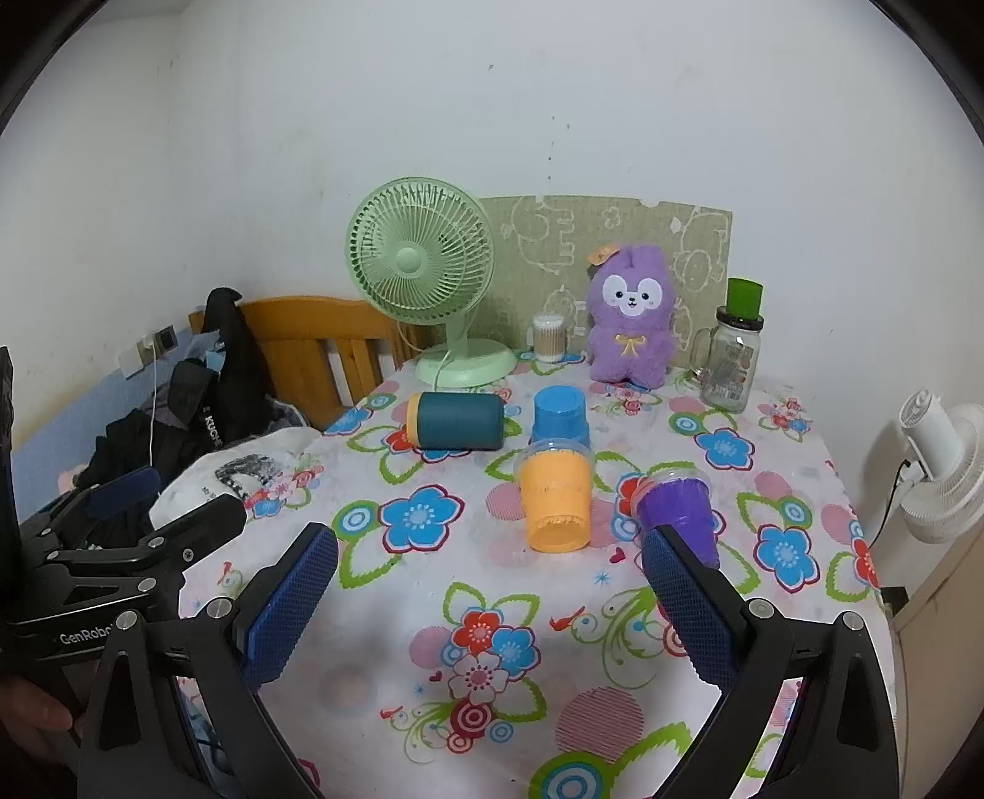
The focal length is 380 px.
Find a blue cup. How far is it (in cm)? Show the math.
Position in the image: (560, 418)
Edges: (533, 416), (586, 417)
Apparent size = √((586 − 533)² + (417 − 416)²) = 53 px
Actual size ≈ 5.3 cm
Depth = focal length × actual size / apparent size = 380 × 5.3 / 53 = 38.0 cm
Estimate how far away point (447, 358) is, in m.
0.624
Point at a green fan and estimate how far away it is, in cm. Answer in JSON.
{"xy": [422, 265], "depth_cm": 45.6}
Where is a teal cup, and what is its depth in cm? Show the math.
Position in the image: (459, 421)
Edges: (406, 420), (503, 423)
Apparent size = √((503 − 406)² + (423 − 420)²) = 97 px
Actual size ≈ 11.3 cm
Depth = focal length × actual size / apparent size = 380 × 11.3 / 97 = 44.3 cm
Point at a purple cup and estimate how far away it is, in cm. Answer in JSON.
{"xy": [680, 514], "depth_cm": 26.0}
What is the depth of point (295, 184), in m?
0.661
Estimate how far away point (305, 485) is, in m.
0.416
